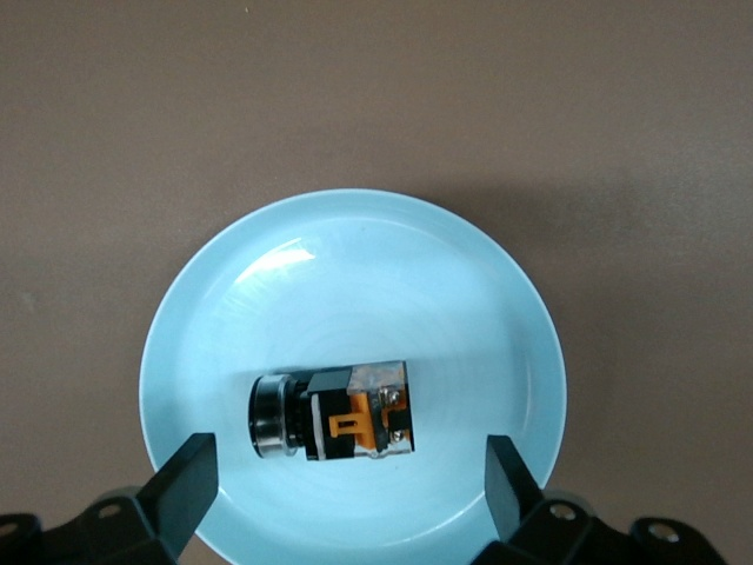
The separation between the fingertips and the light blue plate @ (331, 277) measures 0.079 metres.
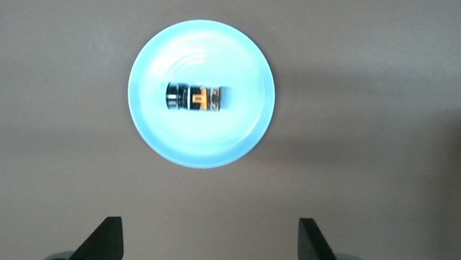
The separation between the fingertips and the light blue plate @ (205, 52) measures 0.260 metres.
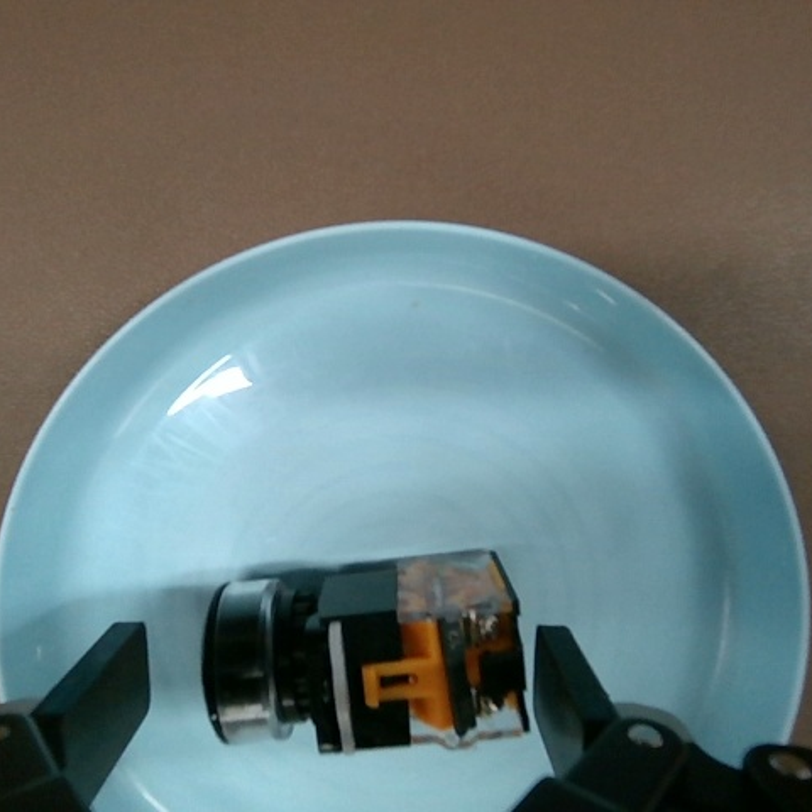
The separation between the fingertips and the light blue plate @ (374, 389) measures 0.069 metres.
